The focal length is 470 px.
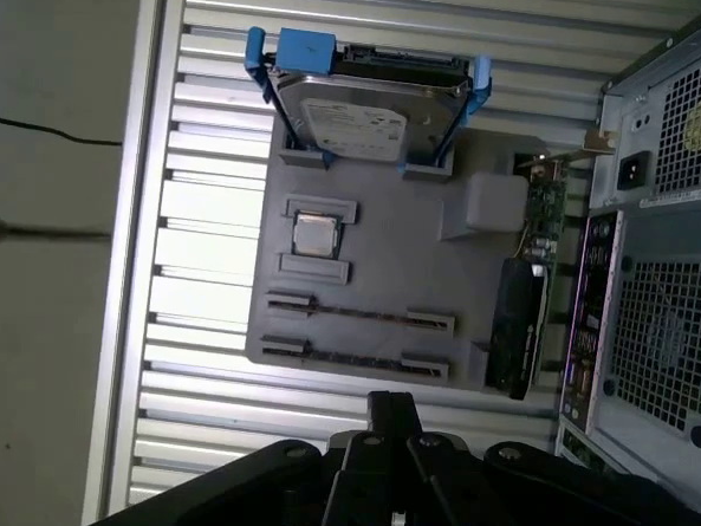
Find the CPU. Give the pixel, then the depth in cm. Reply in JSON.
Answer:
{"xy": [312, 235], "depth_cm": 36.4}

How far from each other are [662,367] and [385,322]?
0.608 feet

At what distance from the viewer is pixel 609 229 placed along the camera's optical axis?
1.074 ft

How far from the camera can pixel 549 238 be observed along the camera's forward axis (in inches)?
11.76

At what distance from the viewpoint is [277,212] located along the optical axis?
1.215 feet

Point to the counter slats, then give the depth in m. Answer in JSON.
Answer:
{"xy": [216, 401], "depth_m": 0.382}

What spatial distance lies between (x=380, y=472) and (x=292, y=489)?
0.068ft

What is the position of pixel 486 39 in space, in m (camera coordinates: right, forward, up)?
(0.110, 0.373, 0.180)

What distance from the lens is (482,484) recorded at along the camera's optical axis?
0.089m

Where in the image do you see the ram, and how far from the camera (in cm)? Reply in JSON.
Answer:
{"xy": [363, 315], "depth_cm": 36.9}

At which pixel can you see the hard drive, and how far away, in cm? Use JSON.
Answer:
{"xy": [363, 115], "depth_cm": 26.5}

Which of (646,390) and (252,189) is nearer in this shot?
(646,390)

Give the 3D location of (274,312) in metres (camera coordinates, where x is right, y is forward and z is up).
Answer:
(-0.059, 0.366, -0.039)

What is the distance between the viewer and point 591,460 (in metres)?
0.307

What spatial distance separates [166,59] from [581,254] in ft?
1.219

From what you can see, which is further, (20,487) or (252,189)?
(20,487)

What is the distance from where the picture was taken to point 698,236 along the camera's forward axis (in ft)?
0.784

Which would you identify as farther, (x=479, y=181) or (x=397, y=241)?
(x=397, y=241)

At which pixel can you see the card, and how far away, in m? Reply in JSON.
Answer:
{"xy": [525, 317], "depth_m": 0.296}

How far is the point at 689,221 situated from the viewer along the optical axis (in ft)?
0.812

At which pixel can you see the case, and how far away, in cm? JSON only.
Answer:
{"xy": [664, 271], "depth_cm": 26.2}

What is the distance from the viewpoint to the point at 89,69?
1.215m

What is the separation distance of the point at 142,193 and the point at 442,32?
0.278 m
